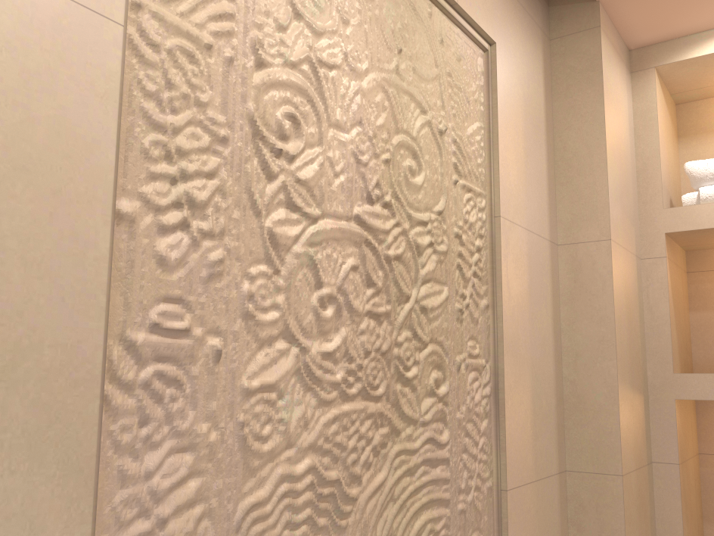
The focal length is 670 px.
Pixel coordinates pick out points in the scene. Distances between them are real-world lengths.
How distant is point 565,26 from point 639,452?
4.22ft

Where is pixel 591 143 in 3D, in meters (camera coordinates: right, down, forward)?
(0.68, -0.36, 1.95)

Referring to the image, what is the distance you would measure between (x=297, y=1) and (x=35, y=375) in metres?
0.72

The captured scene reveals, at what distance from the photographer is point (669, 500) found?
2.04 m

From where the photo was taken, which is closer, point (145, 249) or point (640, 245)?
point (145, 249)

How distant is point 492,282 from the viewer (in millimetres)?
1597

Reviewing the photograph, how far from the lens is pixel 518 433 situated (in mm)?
1604

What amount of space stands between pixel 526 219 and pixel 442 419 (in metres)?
0.66

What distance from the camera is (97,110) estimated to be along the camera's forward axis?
2.36 feet

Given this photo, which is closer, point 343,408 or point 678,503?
point 343,408

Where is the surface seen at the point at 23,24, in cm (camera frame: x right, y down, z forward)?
(-33, -24, 66)

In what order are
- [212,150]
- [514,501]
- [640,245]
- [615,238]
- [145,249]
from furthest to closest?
[640,245]
[615,238]
[514,501]
[212,150]
[145,249]

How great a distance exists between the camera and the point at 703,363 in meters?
2.37

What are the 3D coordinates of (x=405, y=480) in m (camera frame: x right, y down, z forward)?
(0.09, 0.39, 1.23)

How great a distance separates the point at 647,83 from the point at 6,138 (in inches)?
84.0

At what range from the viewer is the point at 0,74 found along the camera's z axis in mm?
634

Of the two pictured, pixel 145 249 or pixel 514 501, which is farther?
pixel 514 501

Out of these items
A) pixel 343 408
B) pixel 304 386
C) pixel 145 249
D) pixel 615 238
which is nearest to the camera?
pixel 145 249

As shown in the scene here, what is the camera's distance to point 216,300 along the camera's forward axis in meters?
0.87

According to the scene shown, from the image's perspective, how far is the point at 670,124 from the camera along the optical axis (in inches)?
95.0

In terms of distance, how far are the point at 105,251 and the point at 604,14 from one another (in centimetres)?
183

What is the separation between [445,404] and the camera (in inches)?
54.1

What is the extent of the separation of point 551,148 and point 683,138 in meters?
0.83
